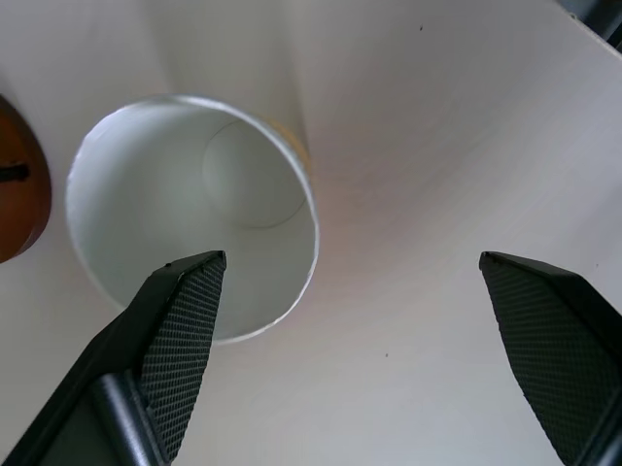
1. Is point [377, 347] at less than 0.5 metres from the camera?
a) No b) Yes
b) Yes
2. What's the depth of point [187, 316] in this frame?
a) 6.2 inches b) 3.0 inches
b) 3.0 inches
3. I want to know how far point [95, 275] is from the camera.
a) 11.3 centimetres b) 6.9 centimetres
a) 11.3 centimetres
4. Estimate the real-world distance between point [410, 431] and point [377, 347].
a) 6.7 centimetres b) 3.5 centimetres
a) 6.7 centimetres
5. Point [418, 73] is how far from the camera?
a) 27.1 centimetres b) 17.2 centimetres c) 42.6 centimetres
b) 17.2 centimetres
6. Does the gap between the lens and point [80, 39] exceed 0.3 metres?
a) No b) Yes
a) No
